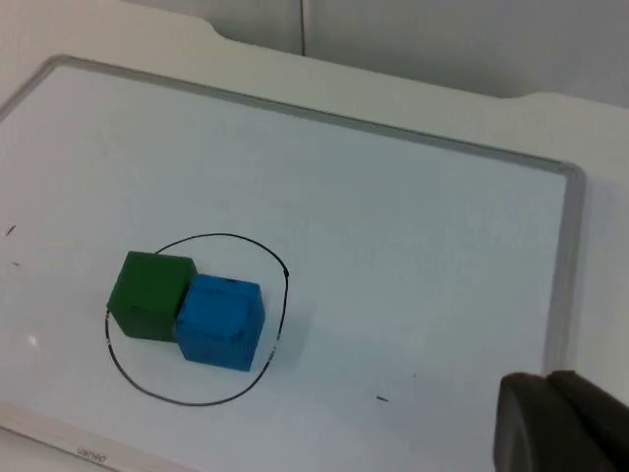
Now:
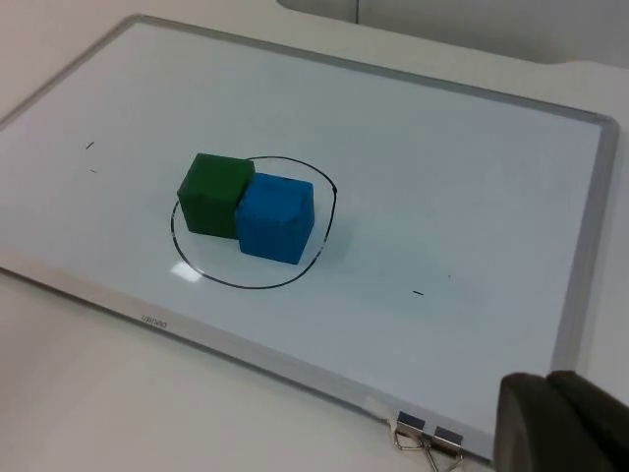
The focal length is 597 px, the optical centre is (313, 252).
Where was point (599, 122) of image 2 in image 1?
[563, 171]
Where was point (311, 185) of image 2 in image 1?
[257, 286]
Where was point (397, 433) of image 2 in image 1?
out of view
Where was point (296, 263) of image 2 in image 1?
[247, 369]
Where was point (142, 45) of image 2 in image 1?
[66, 96]
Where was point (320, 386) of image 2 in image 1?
out of view
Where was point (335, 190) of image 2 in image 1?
[287, 273]
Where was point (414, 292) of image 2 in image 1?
[378, 398]
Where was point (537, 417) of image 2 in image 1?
on the gripper
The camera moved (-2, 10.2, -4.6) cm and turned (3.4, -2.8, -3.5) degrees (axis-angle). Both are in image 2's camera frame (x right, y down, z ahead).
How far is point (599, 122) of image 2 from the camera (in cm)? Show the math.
Same point in image 1: (563, 171)
Lens distortion: small
Corrected for the turn = (563, 171) rotated by (-3.4, 2.8, 3.5) degrees = (600, 222)
Disparity in y = 222 − 122 = 100 px
Pixels from centre = 222 − 252 = -30 px
Depth = (focal length × move down − pixels from centre × move ahead) ÷ disparity = (597 × 10.2 − (-30) × (-4.6)) ÷ 100 = (6089.4 − 138) ÷ 100 = 5951.4 ÷ 100 = 59.5 cm
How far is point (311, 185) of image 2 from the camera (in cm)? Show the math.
Same point in image 1: (257, 286)
Lens distortion: small
Corrected for the turn = (257, 286) rotated by (-3.4, 2.8, 3.5) degrees = (283, 319)
Disparity in y = 319 − 185 = 134 px
Pixels from centre = 319 − 252 = 67 px
Depth = (focal length × move down − pixels from centre × move ahead) ÷ disparity = (597 × 10.2 − 67 × (-4.6)) ÷ 134 = (6089.4 − (-308.2)) ÷ 134 = 6397.6 ÷ 134 = 47.7 cm
